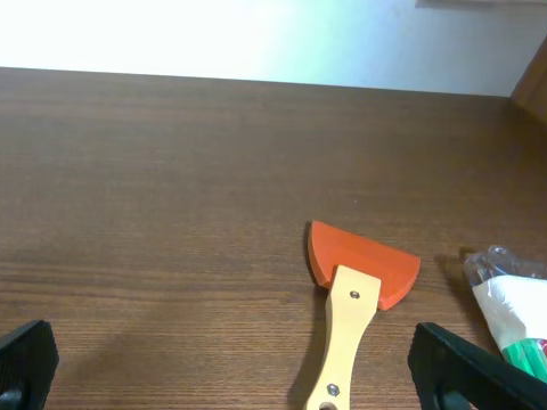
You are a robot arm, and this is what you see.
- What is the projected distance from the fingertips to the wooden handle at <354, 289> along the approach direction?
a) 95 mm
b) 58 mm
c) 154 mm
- c) 154 mm
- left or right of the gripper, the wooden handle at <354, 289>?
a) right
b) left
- a) right
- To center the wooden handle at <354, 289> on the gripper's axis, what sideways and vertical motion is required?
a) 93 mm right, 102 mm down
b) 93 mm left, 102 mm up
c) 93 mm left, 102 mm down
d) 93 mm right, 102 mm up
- a) 93 mm right, 102 mm down
